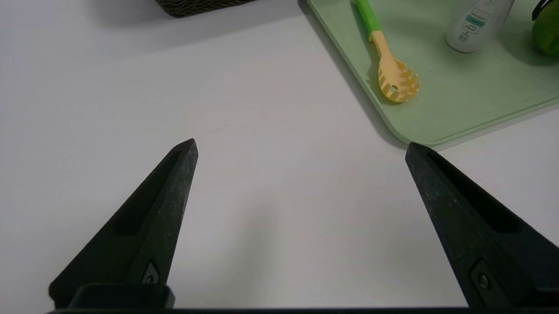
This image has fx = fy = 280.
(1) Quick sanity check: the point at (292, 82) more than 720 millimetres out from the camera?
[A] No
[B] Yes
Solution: A
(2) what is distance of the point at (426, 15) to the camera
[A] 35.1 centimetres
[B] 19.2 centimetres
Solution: A
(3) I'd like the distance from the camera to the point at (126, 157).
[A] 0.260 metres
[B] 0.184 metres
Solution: A
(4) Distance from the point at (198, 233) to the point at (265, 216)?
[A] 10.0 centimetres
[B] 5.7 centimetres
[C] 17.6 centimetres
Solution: B
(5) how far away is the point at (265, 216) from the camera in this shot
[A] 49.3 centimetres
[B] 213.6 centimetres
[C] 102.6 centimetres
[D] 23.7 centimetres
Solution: D
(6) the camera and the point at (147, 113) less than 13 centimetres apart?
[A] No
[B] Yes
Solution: A
